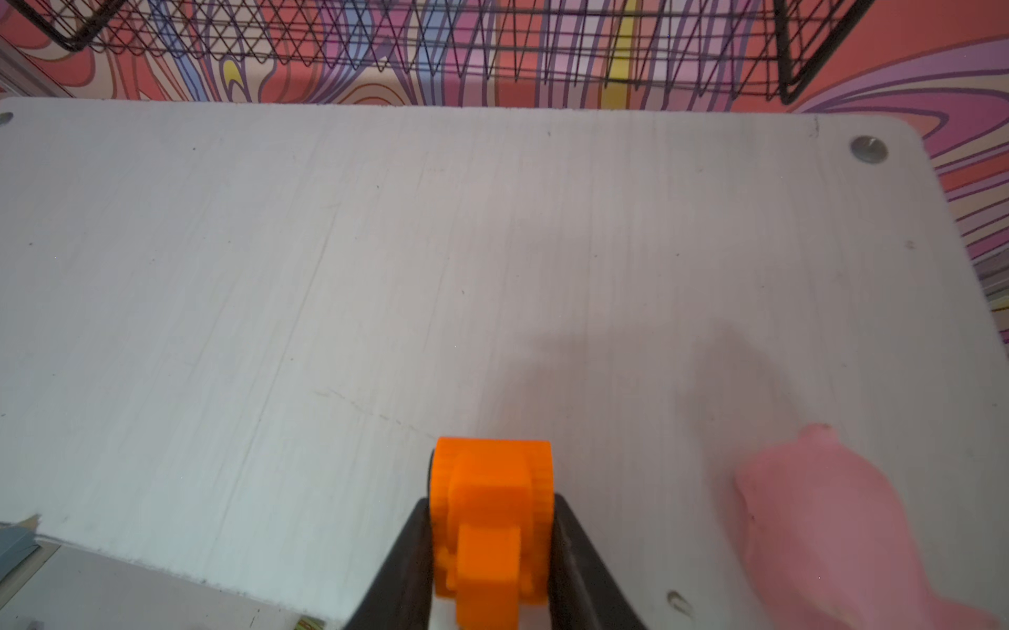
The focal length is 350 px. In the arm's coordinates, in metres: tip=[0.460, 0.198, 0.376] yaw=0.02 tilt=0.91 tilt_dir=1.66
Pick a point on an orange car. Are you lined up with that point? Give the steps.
Orange car: at (492, 469)
Where the gripper would land if lowered straight down: (489, 515)
Gap right in the picture: about 0.002 m
Gap up in the picture: about 0.009 m
Picture right, in the arm's axes = (cos(yaw), sin(yaw)) = (cos(0.02), sin(0.02)) = (1.000, 0.020)
Picture up, in the arm's axes = (-sin(yaw), cos(yaw)) = (-0.020, 1.000)
Move = gap right * picture right + gap up * picture up = 0.002 * (1.000, 0.020) + 0.009 * (-0.020, 1.000) = (0.002, 0.009) m
Goal = tip + move = (0.460, 0.198) + (0.002, 0.009) = (0.462, 0.207) m
Length of the move = sqrt(0.002^2 + 0.009^2) = 0.009 m
Lined up (within 0.02 m)? 0.009 < 0.02, so yes
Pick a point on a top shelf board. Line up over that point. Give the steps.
Top shelf board: at (327, 245)
Where the gripper would land if lowered straight down: (489, 515)
Gap right in the picture: about -0.075 m
Gap up in the picture: about 0.099 m
Picture right, in the arm's axes = (cos(yaw), sin(yaw)) = (cos(0.02), sin(0.02)) = (1.000, 0.020)
Picture up, in the arm's axes = (-sin(yaw), cos(yaw)) = (-0.020, 1.000)
Move = gap right * picture right + gap up * picture up = -0.075 * (1.000, 0.020) + 0.099 * (-0.020, 1.000) = (-0.077, 0.098) m
Goal = tip + move = (0.460, 0.198) + (-0.077, 0.098) = (0.383, 0.296) m
Length of the move = sqrt((-0.077)^2 + 0.098^2) = 0.125 m
Lined up before moving (within 0.02 m)? 0.125 >= 0.02, so no
